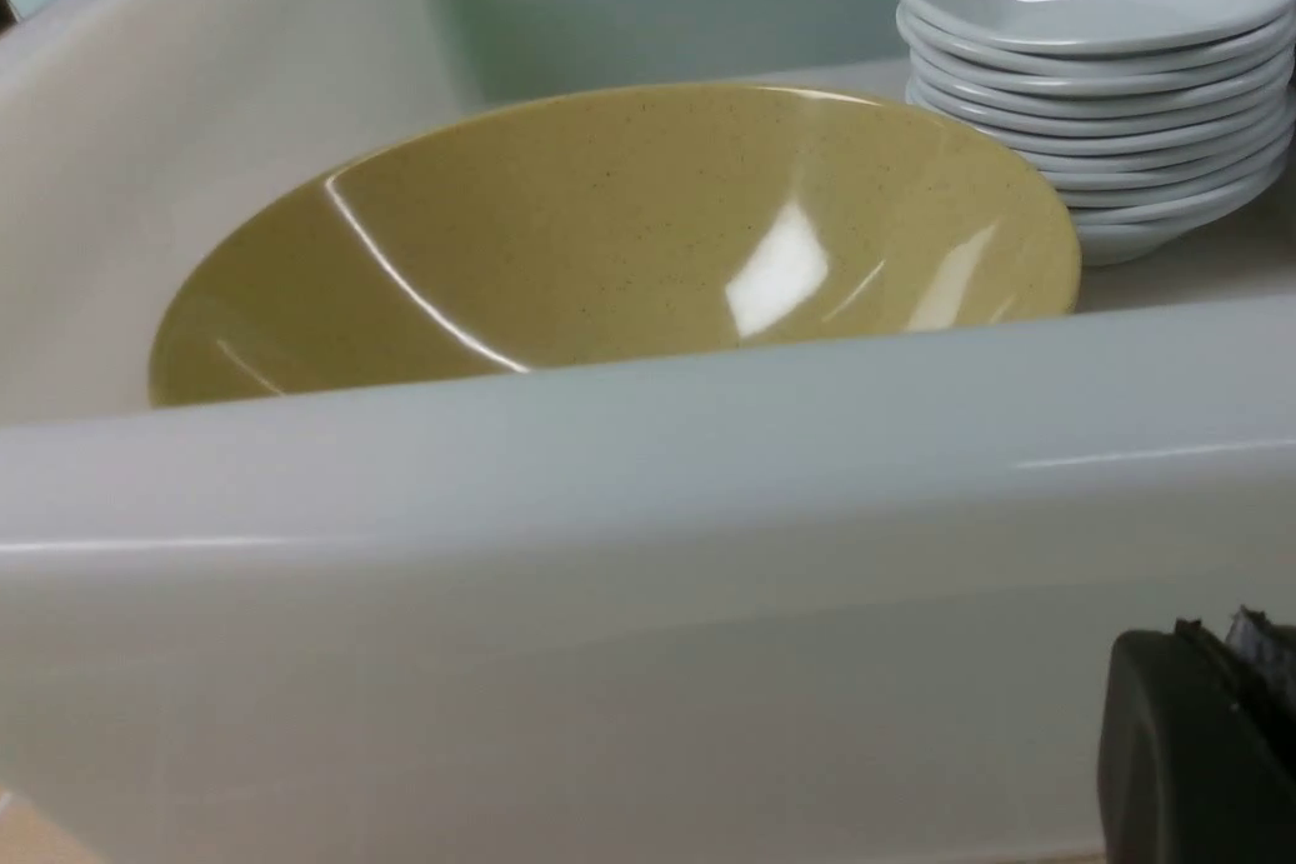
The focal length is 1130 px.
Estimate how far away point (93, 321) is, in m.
0.248
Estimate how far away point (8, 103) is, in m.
0.233
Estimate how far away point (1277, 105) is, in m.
0.381
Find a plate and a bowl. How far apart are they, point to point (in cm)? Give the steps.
Plate: at (1061, 9), depth ≈ 42.3 cm
Bowl: at (618, 224), depth ≈ 36.5 cm
Difference in the image plane ≈ 18.1 cm
Depth difference = 42.3 − 36.5 = 5.8 cm
Straight-line distance = √(difference in the image plane² + depth difference²) = √(18.1² + 5.8²) = 19.0 cm
